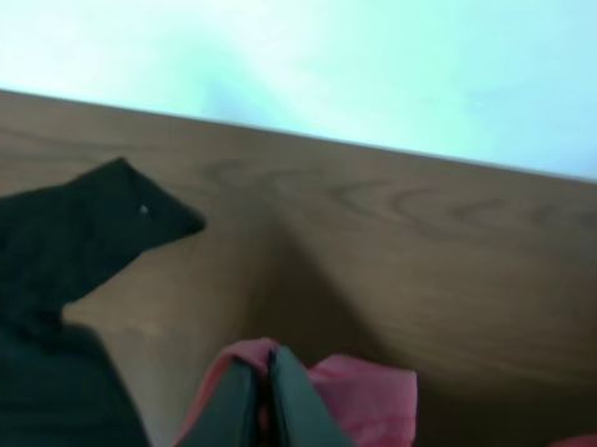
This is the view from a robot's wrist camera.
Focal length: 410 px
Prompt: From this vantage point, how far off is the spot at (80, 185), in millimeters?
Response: 536

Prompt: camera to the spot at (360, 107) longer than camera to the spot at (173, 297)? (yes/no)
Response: Yes

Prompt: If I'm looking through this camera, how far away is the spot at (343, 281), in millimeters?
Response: 572

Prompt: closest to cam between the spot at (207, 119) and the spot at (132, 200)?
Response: spot at (132, 200)

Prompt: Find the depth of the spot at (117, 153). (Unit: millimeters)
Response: 596

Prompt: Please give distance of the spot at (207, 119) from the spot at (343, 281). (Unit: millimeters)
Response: 337

